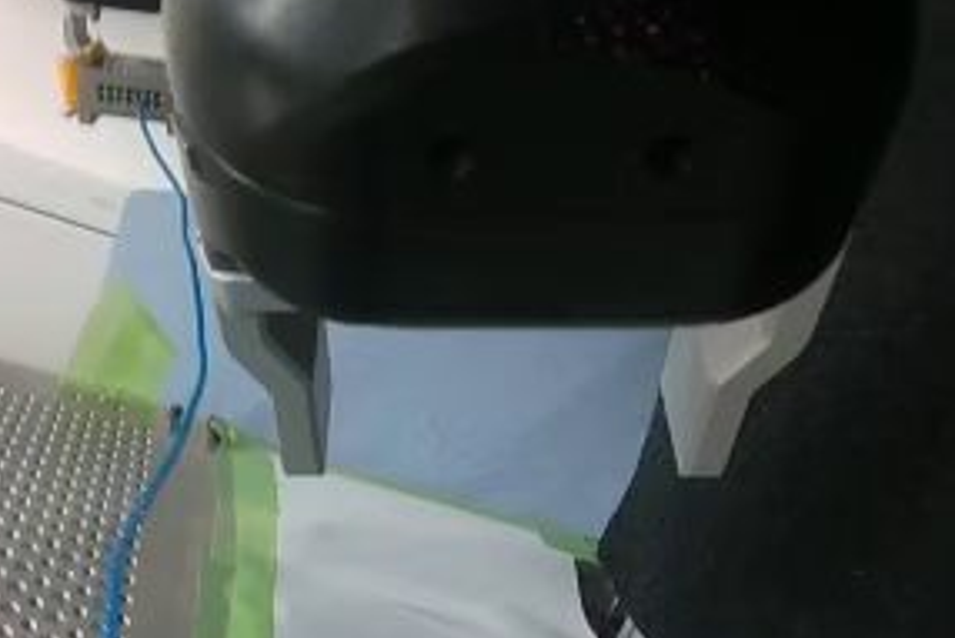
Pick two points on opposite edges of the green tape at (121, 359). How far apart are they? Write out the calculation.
True size ≈ 6.9 cm
Edges: (84, 328), (173, 357)
Size in the image = √((173 − 84)² + (357 − 328)²) = 94 px
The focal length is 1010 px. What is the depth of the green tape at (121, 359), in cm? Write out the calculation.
Distance from the camera = focal length × true size / size in the image = 1010 × 6.9 / 94 = 74.1 cm
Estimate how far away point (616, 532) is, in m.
0.85
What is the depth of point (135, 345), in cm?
79.4
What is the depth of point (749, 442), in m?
0.70
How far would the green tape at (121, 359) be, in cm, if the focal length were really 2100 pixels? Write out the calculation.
Distance from the camera = focal length × true size / size in the image = 2100 × 6.9 / 94 = 154.1 cm
